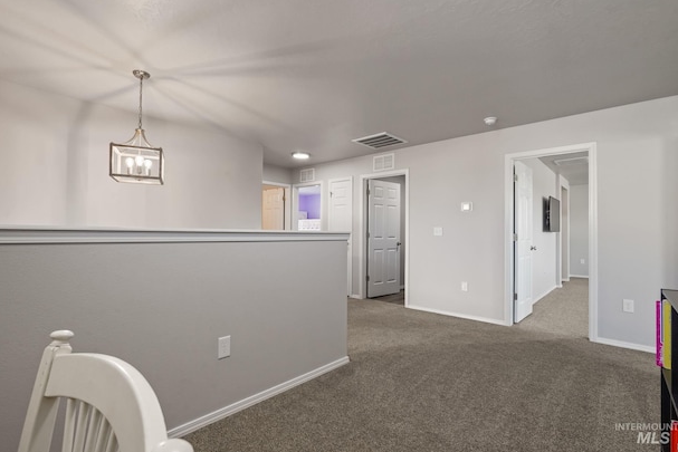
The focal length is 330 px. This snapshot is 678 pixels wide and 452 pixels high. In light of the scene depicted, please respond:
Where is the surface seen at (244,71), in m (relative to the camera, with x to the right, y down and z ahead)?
(-0.78, -1.26, 2.70)

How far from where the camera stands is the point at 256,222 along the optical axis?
16.4 feet

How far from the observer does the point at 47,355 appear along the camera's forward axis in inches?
26.7

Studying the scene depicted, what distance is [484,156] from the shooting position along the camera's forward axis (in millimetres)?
4216

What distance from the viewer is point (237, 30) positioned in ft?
7.02

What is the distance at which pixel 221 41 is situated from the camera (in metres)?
2.27

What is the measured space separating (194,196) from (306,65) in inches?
96.2

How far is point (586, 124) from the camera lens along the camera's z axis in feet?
11.4

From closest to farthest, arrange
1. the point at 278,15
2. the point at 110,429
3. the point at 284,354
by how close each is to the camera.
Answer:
the point at 110,429, the point at 278,15, the point at 284,354

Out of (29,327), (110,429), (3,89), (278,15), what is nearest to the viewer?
(110,429)

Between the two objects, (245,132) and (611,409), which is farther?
(245,132)

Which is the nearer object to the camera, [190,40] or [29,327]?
[29,327]

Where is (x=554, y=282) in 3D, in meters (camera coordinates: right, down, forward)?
(4.38, 1.16, 6.74)

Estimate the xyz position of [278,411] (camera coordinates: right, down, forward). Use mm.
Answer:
(-375, 1151, 2058)

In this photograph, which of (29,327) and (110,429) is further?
(29,327)

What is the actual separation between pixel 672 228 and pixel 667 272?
0.41 meters

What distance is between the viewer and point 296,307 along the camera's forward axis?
2449mm

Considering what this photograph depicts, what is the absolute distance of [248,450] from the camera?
1.69 meters

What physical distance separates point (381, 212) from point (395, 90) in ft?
10.2

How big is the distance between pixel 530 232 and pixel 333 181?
3.22 meters

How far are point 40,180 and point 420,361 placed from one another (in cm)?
380

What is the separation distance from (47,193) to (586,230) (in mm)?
10390

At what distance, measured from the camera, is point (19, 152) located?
9.58ft
